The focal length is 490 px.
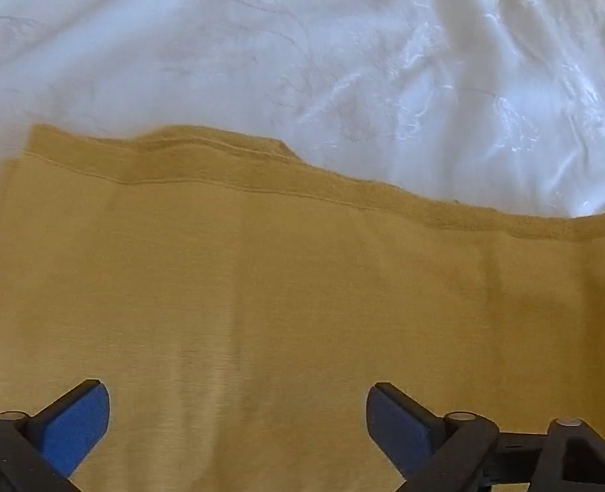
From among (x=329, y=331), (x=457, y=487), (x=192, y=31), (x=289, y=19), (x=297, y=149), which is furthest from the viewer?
(x=289, y=19)

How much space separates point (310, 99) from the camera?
0.258m

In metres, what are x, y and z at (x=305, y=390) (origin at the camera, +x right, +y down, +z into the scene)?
(0.002, 0.055, 0.184)

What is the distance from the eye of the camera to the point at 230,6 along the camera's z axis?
0.923ft

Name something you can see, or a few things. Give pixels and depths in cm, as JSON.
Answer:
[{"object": "mustard-yellow knitted garment", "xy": [277, 299], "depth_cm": 19.7}, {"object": "white bedspread", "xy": [176, 1], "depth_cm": 27.3}]

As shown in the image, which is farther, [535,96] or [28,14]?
[535,96]

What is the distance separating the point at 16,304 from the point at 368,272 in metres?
0.147

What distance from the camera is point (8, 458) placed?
0.071m

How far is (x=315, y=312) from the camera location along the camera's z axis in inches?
7.81

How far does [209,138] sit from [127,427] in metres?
0.132

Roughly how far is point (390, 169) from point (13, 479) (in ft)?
0.732

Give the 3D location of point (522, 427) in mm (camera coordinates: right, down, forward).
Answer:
(103, 80, 198)

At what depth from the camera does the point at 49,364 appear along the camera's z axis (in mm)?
161

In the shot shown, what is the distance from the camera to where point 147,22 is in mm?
257

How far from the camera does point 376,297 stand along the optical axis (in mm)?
208

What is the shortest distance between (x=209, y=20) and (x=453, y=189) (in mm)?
172

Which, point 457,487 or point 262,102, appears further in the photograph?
point 262,102

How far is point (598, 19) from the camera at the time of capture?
1.594 ft
